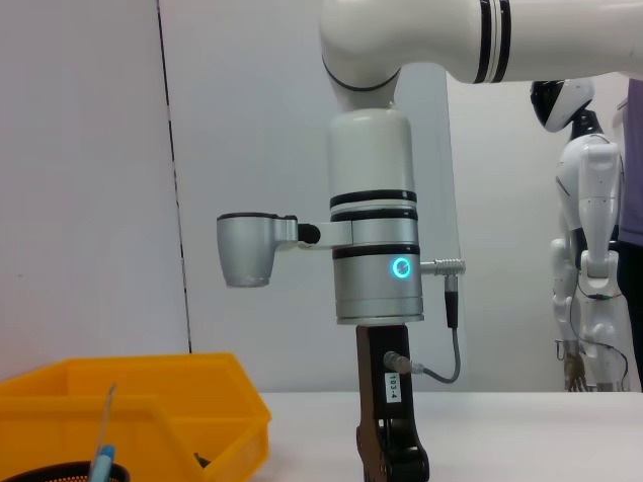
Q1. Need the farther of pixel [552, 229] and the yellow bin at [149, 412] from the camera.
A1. Pixel [552, 229]

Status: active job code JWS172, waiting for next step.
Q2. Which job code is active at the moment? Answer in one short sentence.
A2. The active job code is JWS172.

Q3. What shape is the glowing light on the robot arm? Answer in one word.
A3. Ring

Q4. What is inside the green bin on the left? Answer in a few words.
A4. The bin is yellow, not green.

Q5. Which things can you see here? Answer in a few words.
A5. Robot arms, a gripper, a cable, a yellow bin, wall panels

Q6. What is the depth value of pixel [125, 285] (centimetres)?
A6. Roughly 75.5 cm

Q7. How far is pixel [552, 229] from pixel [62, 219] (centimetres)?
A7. Roughly 211.8 cm

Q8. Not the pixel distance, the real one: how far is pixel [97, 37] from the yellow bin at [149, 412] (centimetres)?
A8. Roughly 48.5 cm

